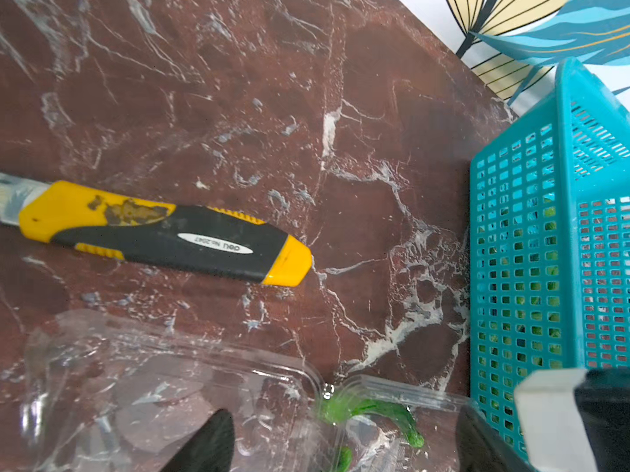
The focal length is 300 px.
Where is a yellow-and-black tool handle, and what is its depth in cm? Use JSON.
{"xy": [225, 243], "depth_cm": 16.3}
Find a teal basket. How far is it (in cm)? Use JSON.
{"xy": [575, 292], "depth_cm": 20.4}
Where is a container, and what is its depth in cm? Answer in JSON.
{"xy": [128, 384], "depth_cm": 15.2}
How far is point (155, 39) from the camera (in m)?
0.173
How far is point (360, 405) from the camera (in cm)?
22.4
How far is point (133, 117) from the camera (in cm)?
16.4
